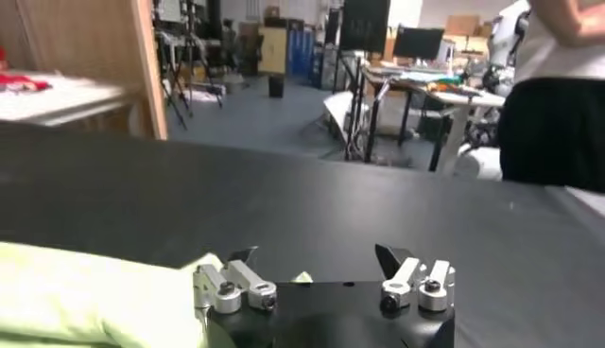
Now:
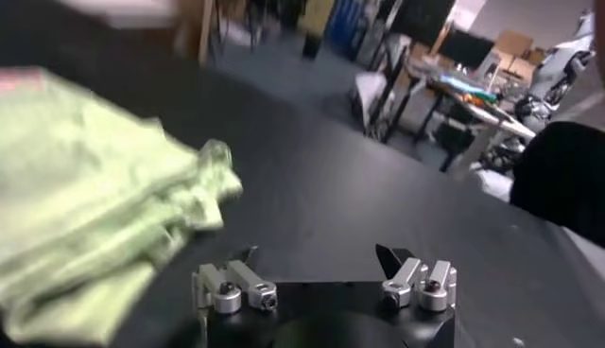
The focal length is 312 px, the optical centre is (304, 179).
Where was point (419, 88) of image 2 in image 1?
[384, 92]
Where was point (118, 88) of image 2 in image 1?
[35, 191]
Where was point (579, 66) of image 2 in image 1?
[525, 24]
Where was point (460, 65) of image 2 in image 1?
[419, 59]
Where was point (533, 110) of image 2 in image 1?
[500, 78]
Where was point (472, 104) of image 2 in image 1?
[437, 91]
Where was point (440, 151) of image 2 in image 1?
[427, 144]
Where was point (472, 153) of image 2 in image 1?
[455, 138]
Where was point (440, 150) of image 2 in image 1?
[426, 143]
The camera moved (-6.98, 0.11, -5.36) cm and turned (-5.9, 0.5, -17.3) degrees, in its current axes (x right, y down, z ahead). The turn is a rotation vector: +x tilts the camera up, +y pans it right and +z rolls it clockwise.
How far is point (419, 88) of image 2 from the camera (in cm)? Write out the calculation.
Match in image 1: (384, 92)
Lens distortion: small
With the camera's turn undone = (384, 92) rotated by (5.9, -0.5, 17.3) degrees = (411, 86)
Parallax in x = 411 - 419 = -8 px, too small to triangulate
Estimated depth ≈ 202.2 cm
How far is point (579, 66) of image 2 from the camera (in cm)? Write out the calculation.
Match in image 1: (525, 24)
Lens distortion: small
With the camera's turn undone = (525, 24) rotated by (5.9, -0.5, 17.3) degrees = (573, 61)
Parallax in x = 573 - 579 = -6 px, too small to triangulate
Estimated depth ≈ 203.6 cm
